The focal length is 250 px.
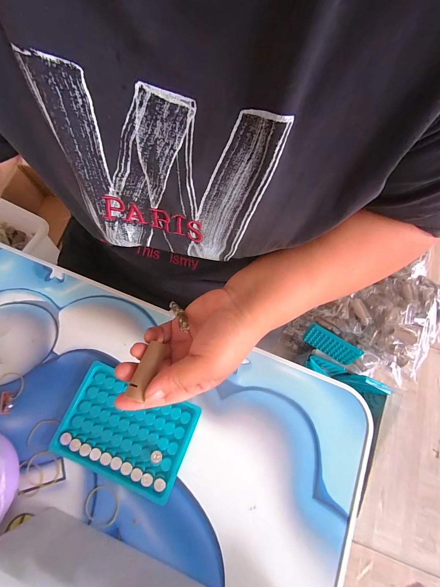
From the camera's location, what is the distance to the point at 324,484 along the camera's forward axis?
10.04 inches

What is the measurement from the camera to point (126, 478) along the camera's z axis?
243 mm

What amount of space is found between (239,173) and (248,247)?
2.48 inches

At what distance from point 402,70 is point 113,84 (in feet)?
0.525

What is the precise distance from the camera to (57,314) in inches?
11.58

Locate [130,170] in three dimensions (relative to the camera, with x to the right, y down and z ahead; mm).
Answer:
(-66, -91, 182)

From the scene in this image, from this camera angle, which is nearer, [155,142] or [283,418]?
[155,142]

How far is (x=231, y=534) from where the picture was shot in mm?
242

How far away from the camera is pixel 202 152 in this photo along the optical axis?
0.170 metres

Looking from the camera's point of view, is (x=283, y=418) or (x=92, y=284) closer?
(x=283, y=418)

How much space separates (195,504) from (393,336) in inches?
20.50

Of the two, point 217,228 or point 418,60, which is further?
point 217,228

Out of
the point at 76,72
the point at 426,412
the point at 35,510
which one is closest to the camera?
the point at 76,72

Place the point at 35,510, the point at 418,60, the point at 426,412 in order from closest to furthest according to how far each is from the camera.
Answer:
the point at 418,60
the point at 35,510
the point at 426,412

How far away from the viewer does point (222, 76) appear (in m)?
0.149

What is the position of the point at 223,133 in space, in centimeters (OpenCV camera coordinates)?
(0.2, -10.5, 16.3)

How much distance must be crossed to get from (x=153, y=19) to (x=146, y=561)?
0.408 meters

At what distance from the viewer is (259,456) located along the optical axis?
26.0cm

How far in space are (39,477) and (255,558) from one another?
0.750 ft

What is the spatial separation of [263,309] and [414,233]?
161 mm

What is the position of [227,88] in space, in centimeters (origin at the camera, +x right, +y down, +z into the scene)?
(0.4, -12.5, 15.1)

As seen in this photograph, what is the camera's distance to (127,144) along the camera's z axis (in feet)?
0.561

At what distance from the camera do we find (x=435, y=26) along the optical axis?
0.359 feet
